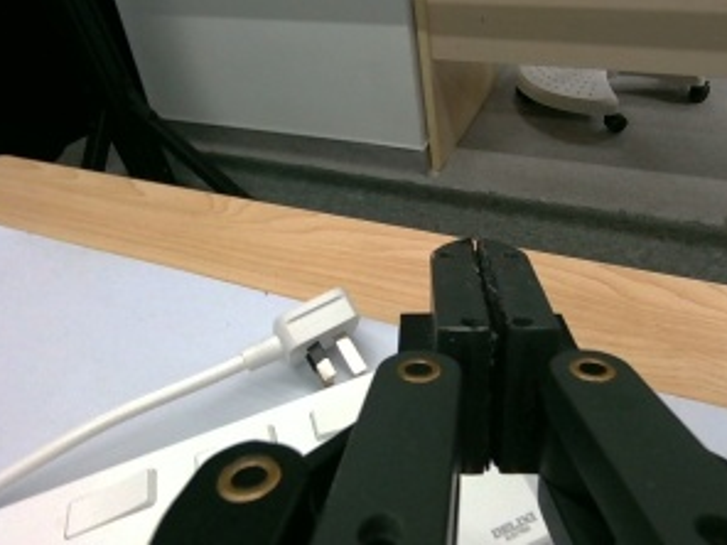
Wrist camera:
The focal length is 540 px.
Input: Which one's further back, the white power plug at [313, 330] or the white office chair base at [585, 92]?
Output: the white office chair base
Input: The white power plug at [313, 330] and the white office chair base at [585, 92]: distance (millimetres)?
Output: 1547 millimeters
